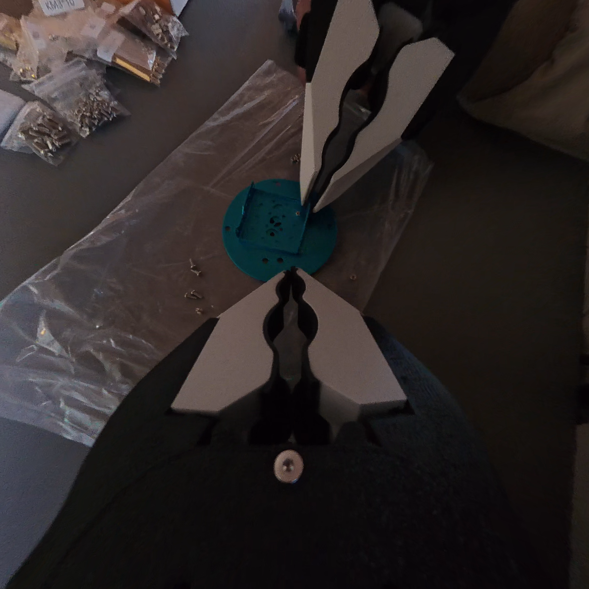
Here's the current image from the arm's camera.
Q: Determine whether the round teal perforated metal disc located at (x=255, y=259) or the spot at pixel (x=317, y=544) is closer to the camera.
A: the spot at pixel (x=317, y=544)
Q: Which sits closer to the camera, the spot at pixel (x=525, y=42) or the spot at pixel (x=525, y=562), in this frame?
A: the spot at pixel (x=525, y=562)
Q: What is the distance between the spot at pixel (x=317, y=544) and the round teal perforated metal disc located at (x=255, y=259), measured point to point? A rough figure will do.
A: 14 cm
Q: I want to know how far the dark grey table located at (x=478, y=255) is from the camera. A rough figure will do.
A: 19 cm
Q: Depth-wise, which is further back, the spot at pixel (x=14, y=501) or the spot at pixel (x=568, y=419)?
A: the spot at pixel (x=568, y=419)
